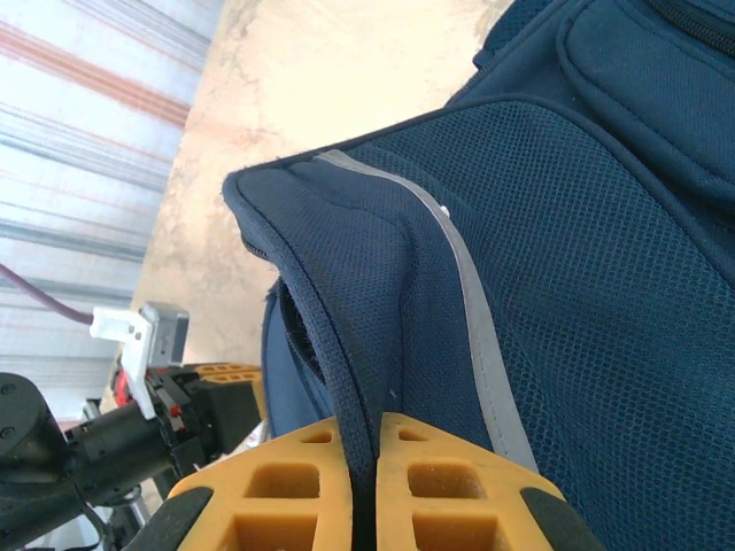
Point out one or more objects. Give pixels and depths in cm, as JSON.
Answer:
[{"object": "backpack", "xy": [551, 230], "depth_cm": 15.2}]

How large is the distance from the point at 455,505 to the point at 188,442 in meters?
0.266

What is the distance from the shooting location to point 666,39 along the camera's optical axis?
0.168 m

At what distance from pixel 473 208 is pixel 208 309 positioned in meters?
0.414

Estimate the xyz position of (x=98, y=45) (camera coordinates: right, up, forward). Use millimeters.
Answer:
(-360, 303, 588)

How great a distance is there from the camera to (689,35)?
0.166 meters

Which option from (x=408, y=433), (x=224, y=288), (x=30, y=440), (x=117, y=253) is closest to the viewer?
(x=408, y=433)

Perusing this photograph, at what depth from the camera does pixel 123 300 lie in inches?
28.13

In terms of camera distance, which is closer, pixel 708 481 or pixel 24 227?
pixel 708 481

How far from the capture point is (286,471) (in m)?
0.072

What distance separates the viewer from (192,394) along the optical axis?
11.41 inches

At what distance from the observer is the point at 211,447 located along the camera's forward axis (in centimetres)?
29.4

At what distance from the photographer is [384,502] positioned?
6.1 centimetres

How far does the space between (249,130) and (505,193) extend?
0.420 meters

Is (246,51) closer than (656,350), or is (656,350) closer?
(656,350)

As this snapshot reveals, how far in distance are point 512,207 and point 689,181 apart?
5.8 cm

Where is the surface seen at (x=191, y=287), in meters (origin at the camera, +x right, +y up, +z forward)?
(-0.217, -0.016, 0.544)

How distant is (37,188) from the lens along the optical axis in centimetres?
59.6
